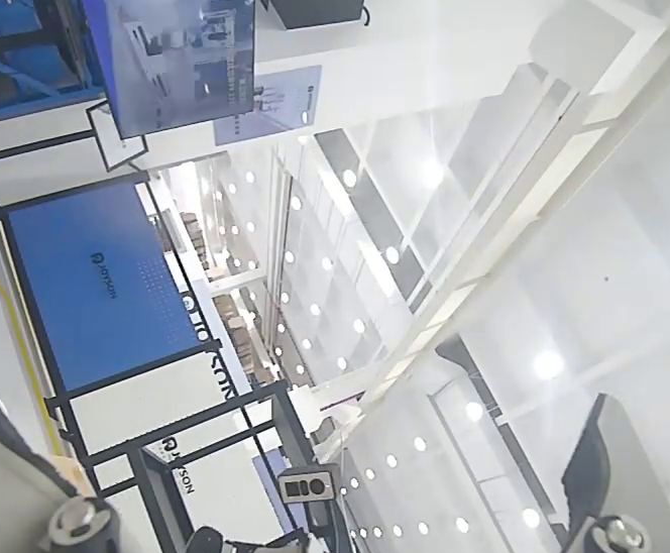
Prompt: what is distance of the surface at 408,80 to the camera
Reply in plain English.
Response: From the viewpoint of this photo, the surface at 408,80 is 14.6 ft away.

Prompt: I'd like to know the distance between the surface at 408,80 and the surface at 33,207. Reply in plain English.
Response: In the real scene, the surface at 408,80 and the surface at 33,207 are separated by 10.2 ft, point to point.

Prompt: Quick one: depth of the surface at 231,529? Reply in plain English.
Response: The surface at 231,529 sits 9.5 ft from the camera.

